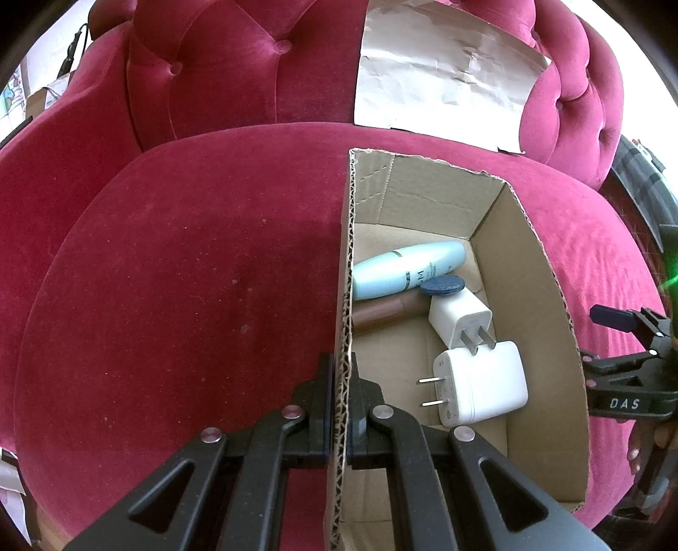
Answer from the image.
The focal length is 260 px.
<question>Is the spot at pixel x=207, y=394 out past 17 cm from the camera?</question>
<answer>No</answer>
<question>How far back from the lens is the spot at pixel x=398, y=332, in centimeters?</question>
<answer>Its depth is about 15.5 cm.</answer>
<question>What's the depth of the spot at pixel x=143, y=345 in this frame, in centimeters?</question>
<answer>Estimated at 14.3 cm.</answer>
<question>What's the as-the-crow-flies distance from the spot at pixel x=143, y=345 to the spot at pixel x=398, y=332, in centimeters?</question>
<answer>Close to 17.0 cm.</answer>
